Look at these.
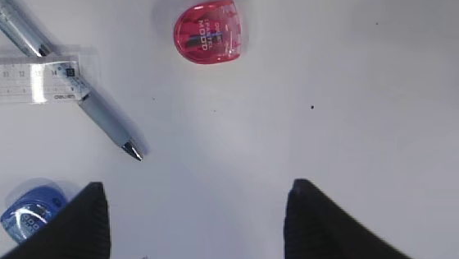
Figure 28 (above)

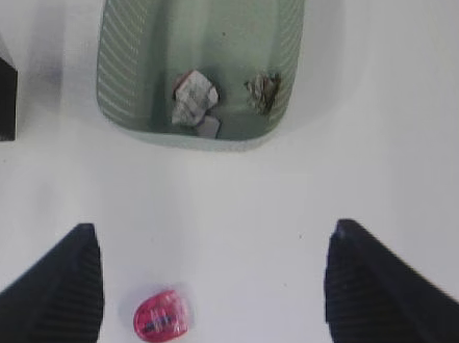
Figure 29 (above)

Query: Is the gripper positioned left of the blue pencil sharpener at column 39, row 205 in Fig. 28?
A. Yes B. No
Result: B
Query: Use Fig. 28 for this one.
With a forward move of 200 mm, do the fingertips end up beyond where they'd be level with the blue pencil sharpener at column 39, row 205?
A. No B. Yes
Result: B
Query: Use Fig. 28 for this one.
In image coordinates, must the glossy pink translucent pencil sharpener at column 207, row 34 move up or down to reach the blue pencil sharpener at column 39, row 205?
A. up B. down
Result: B
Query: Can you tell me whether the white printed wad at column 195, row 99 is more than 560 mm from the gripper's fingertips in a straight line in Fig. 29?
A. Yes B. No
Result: B
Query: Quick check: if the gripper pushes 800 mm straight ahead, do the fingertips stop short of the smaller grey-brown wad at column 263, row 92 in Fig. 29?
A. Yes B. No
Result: B
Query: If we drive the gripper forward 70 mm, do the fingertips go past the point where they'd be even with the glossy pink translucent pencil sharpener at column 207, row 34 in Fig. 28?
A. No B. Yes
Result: A
